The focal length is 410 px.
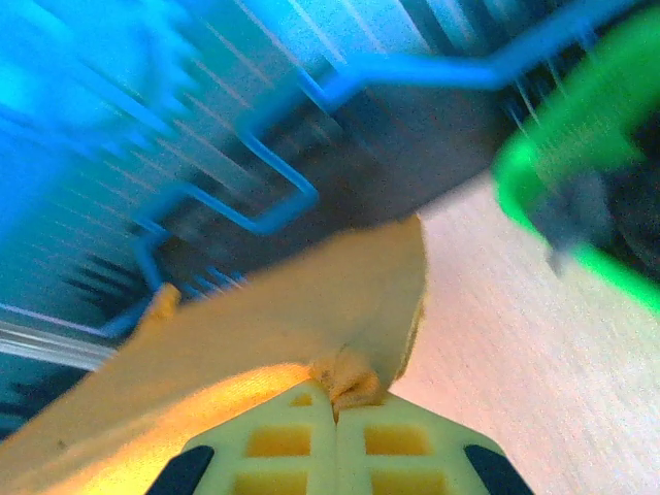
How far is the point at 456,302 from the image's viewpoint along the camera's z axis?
1.727 ft

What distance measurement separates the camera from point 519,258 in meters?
0.497

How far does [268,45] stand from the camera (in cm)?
40.2

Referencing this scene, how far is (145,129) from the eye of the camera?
46.6cm

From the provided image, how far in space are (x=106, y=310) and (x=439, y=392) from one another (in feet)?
2.064

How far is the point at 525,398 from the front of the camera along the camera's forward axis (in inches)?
16.87

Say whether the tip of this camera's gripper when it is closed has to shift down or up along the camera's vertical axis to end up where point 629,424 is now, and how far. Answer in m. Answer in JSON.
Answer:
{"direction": "down", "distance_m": 0.124}

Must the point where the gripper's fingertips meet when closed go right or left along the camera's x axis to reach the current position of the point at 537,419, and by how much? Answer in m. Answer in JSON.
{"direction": "right", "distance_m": 0.212}

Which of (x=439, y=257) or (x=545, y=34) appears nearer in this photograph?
(x=545, y=34)

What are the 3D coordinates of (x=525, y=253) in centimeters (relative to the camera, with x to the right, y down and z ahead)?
(23.9, 0.2, 49.5)

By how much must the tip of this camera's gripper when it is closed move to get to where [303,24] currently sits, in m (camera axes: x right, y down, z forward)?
(-0.028, -0.255, 0.296)

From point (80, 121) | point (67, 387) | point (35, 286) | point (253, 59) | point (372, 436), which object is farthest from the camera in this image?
point (67, 387)

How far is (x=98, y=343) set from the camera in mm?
872

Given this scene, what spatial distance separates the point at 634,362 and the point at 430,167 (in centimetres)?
31.8

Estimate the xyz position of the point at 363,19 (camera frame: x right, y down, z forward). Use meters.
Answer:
(0.031, -0.226, 0.389)

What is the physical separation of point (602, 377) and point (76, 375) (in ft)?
3.086

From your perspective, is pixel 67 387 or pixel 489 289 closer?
pixel 489 289

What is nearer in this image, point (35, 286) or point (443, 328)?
point (443, 328)

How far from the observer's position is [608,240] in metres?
0.363

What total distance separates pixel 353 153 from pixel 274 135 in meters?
0.102

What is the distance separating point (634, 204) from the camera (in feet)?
1.098

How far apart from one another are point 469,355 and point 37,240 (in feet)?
2.066

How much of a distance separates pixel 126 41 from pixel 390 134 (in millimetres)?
300

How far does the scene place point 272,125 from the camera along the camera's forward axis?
0.477 meters

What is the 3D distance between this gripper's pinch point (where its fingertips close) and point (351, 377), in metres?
0.011

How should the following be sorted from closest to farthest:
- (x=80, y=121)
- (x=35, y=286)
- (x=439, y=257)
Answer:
(x=80, y=121) < (x=439, y=257) < (x=35, y=286)

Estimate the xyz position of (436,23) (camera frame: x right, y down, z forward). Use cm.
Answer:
(10.5, -22.8, 39.9)
